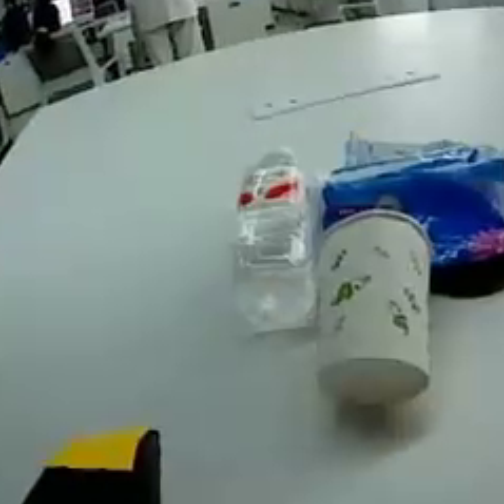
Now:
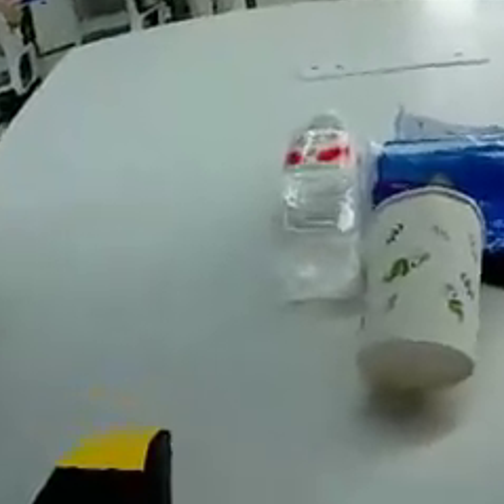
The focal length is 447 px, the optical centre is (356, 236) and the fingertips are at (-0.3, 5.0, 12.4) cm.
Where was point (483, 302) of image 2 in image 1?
[435, 314]
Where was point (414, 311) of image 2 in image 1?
[361, 330]
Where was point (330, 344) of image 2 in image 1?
[293, 370]
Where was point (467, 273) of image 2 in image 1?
[410, 288]
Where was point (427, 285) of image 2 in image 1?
[371, 304]
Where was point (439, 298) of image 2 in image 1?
[385, 315]
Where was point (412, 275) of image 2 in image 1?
[356, 296]
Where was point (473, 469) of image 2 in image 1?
[443, 476]
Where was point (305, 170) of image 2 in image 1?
[256, 208]
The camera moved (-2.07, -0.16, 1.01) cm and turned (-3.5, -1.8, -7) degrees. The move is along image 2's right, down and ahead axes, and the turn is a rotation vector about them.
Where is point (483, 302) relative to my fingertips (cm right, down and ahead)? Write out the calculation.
Same point in image 1: (435, 314)
Lens distortion: too large to triangulate
Depth by eye ≈ 25.9 cm
Right of the camera ≈ 7.7 cm
Down from the camera ≈ 4.0 cm
Offset = (right, down, depth) - fingertips = (7.7, 4.0, 25.9) - (-0.3, 5.0, 12.4) = (8.0, -1.0, 13.5) cm
Would closing now pinch that exact spot? no
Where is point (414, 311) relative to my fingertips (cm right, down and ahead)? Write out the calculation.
Same point in image 1: (361, 330)
Lens distortion: small
Without the rotation = (361, 330) rotated by (3.5, 1.8, 7) degrees = (365, 303)
Parallax in x = 365 - 414 = -49 px
Pixels from centre = 365 - 356 = 9 px
Depth = (focal length × move right - pixels from centre × move ahead) / parallax = (447 × (-2.07) - 9 × 1.01) / (-49) = (-925.29 - 9.09) / (-49) = -934.38 / (-49) = 19.1 cm
Right of the camera = (x - centre x) × depth / focal length = (414 - 356) × 19.1 / 447 = 2.5 cm
Down from the camera = (y - centre y) × depth / focal length = (311 - 236) × 19.1 / 447 = 3.2 cm
Offset = (right, down, depth) - fingertips = (2.5, 3.2, 19.1) - (-0.3, 5.0, 12.4) = (2.8, -1.8, 6.7) cm
Would closing now pinch that exact spot? no
